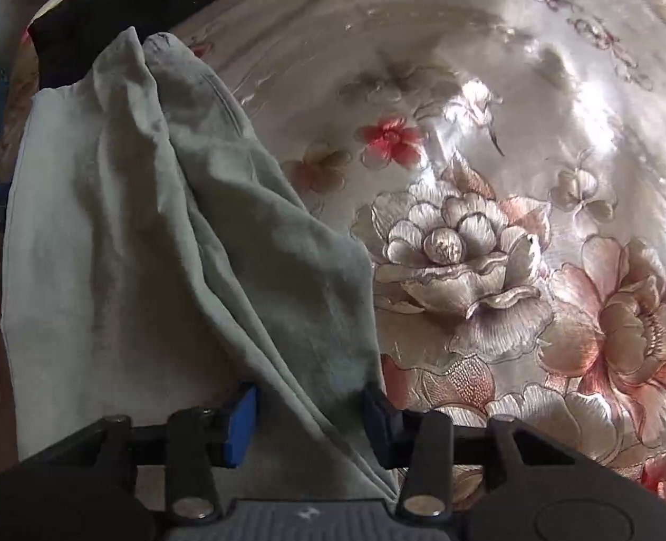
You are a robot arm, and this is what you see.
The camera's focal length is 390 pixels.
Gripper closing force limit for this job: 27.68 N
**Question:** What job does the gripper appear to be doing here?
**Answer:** Handling or folding a garment

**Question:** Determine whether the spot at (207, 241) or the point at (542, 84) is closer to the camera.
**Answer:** the spot at (207, 241)

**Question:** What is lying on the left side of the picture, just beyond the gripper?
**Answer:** It is a wrinkled grey-green piece of cloth, likely a garment.

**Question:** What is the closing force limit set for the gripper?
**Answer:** 27.68 N

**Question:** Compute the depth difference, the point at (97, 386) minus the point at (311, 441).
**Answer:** 3 centimetres

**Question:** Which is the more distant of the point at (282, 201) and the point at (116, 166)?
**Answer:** the point at (116, 166)

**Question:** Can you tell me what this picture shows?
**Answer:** A two-fingered black gripper is over a wrinkled grey-green cloth lying on a shiny surface decorated with silvery and reddish flowers.

